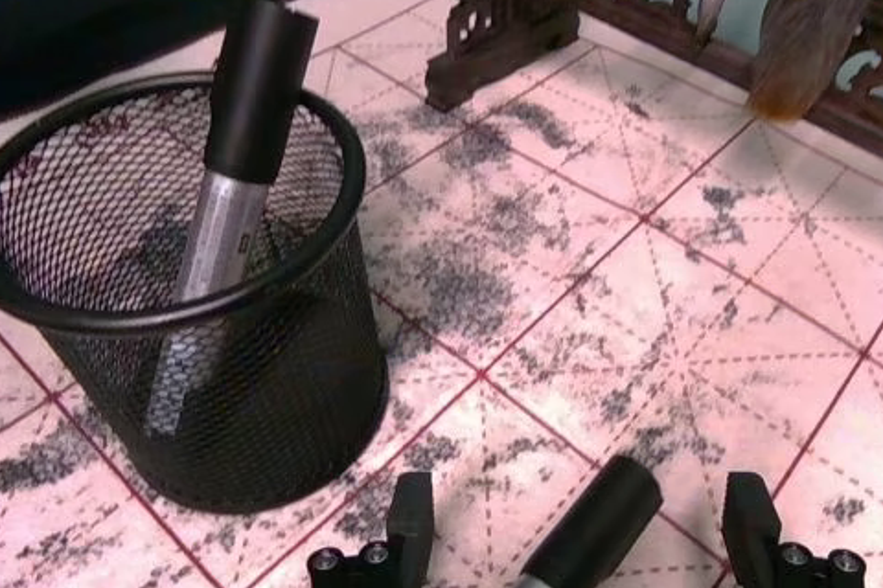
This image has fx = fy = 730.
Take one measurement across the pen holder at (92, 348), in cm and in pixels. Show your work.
Actual size ≈ 12.8 cm
Edges: (71, 101), (368, 439)
Size in pixels = sqrt((368 - 71)^2 + (439 - 101)^2) = 450 px
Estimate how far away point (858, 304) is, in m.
0.29
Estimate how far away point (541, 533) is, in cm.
22.0
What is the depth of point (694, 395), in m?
0.25
